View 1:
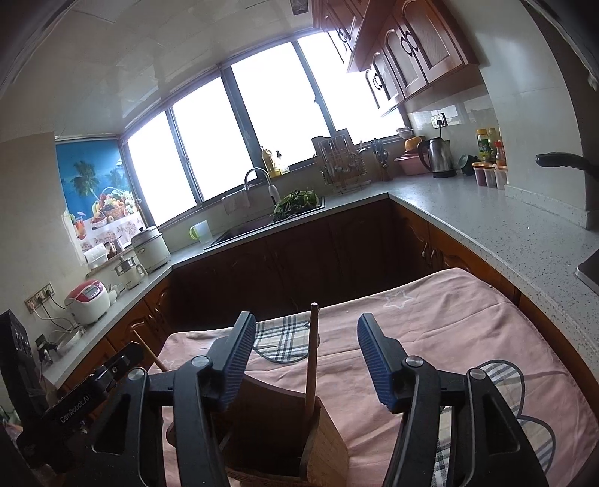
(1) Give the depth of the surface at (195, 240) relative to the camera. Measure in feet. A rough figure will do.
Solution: 6 ft.
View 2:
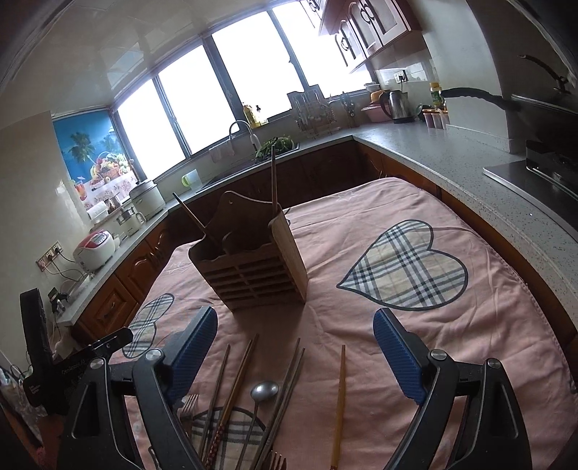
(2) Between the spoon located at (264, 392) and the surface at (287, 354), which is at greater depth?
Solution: The surface at (287, 354).
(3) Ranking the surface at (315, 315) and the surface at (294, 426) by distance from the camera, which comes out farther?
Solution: The surface at (315, 315).
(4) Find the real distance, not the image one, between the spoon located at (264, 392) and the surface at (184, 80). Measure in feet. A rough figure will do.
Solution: 8 ft.
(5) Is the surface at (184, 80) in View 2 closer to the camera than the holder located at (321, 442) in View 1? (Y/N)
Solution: N.
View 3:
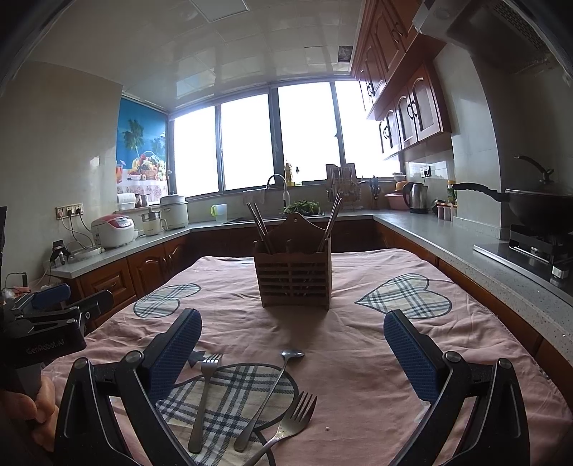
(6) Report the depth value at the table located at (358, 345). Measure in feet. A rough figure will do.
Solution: 1 ft.
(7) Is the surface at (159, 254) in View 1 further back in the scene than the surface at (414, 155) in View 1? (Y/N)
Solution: Y.
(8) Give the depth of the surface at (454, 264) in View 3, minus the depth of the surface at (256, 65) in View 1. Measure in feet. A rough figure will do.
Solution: -3 ft.
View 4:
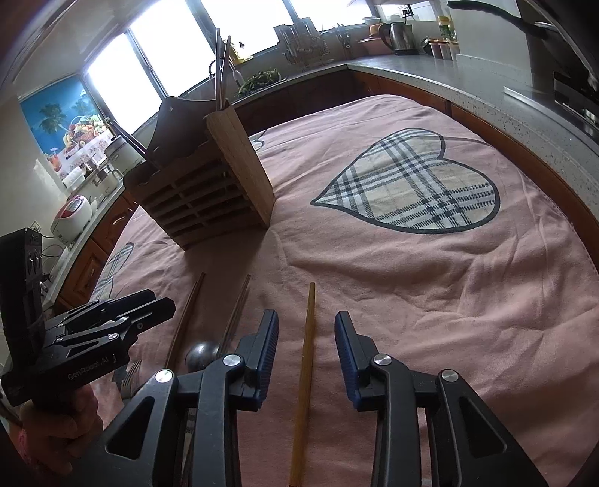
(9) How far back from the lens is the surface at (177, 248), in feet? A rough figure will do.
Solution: 1 ft.
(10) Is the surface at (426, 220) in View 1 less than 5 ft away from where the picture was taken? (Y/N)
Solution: Y.
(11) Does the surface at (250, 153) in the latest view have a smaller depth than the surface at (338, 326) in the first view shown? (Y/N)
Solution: Y.
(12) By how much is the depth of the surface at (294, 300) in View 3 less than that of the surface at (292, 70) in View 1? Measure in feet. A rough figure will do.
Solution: 3 ft.
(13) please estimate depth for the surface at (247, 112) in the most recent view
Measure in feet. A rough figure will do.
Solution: 4 ft.
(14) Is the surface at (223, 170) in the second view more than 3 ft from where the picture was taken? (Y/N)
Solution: Y.
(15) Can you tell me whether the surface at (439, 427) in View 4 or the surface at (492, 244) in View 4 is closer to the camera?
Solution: The surface at (439, 427) in View 4.
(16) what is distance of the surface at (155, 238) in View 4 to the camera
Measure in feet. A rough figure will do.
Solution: 1 ft.
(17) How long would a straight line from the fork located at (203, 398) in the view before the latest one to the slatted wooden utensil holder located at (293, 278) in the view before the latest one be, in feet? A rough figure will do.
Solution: 1 ft.
